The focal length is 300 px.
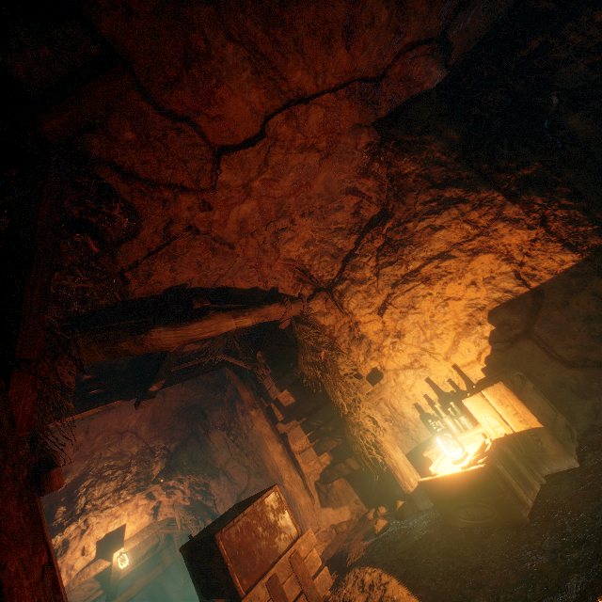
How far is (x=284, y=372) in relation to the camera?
662 centimetres

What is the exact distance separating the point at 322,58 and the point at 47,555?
382 centimetres

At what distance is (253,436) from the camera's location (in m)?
8.06

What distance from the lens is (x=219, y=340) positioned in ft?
20.5

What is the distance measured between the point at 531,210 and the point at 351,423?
4.00m

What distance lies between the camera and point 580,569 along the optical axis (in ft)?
7.16

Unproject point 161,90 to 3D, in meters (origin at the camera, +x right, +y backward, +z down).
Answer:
(-1.07, -2.30, -1.61)

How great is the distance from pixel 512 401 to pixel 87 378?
6206mm

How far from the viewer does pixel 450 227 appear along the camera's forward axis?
4188 millimetres

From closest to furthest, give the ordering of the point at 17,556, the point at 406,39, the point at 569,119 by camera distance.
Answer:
1. the point at 17,556
2. the point at 406,39
3. the point at 569,119

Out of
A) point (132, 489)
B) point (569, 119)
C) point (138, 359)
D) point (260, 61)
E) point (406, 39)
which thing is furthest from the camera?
point (132, 489)

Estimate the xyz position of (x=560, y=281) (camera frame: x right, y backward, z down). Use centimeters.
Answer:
(310, -360, -23)

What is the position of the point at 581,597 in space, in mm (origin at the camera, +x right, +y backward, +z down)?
(1857, -1990, 1962)

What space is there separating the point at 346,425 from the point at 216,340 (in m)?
3.17

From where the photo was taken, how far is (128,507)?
891cm

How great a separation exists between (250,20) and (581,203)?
3845 millimetres

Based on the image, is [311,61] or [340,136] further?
[340,136]

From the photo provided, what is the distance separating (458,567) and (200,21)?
17.5ft

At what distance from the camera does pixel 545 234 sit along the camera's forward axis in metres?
3.60

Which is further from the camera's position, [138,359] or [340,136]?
[138,359]

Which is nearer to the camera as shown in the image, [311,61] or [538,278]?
[311,61]

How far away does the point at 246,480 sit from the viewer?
8.88m

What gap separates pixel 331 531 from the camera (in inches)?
223
